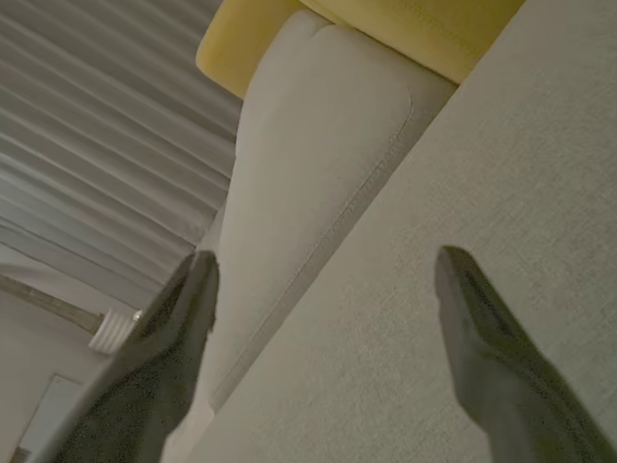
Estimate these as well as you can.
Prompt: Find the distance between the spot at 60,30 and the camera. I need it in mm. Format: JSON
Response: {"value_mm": 3583}

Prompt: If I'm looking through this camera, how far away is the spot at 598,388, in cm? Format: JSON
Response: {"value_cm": 18.7}

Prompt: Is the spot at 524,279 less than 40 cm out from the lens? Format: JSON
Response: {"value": true}

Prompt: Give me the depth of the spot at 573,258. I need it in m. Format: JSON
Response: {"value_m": 0.223}

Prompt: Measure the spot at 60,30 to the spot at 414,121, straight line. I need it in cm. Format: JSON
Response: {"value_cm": 365.6}

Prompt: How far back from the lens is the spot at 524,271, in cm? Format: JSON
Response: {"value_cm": 24.4}

